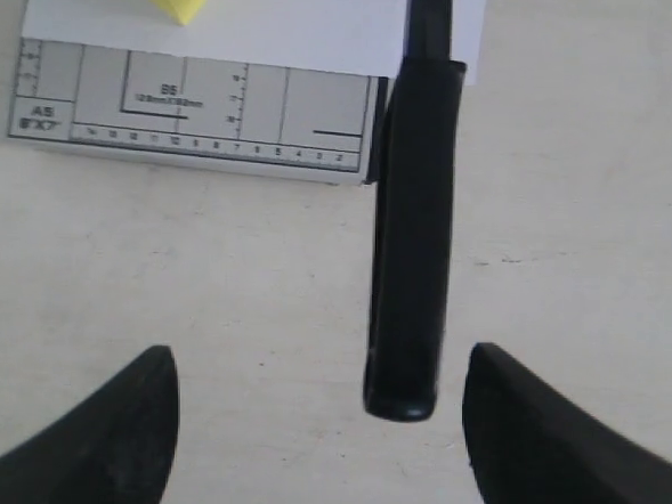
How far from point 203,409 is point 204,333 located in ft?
0.133

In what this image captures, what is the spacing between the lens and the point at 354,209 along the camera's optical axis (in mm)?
307

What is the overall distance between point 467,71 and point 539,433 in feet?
0.841

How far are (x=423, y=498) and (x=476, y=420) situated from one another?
0.219 metres

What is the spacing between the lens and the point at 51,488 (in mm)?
67

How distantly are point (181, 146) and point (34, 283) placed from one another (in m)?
0.117

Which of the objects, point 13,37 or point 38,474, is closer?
point 38,474

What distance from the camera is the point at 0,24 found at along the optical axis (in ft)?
1.002

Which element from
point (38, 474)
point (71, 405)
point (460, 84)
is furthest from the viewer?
point (71, 405)

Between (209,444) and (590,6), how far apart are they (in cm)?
31.4

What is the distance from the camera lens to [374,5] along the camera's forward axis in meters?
0.269

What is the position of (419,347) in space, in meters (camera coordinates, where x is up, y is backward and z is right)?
(-0.024, -0.141, 0.021)

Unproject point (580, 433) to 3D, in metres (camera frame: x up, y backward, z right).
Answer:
(-0.027, -0.085, 0.036)

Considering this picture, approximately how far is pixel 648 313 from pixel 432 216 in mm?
215

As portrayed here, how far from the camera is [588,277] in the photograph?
0.308 m

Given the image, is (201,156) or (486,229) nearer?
(201,156)

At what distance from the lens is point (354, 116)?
10.61 inches

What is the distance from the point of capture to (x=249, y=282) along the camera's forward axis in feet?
1.003

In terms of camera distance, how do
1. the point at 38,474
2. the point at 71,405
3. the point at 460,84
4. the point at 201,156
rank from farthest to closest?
the point at 71,405 > the point at 201,156 > the point at 460,84 > the point at 38,474

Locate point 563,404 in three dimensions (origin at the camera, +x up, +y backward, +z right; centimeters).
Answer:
(-2.5, -9.4, 3.7)

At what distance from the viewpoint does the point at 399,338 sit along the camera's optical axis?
0.461 ft

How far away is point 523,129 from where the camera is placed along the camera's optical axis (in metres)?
0.308

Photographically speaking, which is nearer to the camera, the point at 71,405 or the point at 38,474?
the point at 38,474
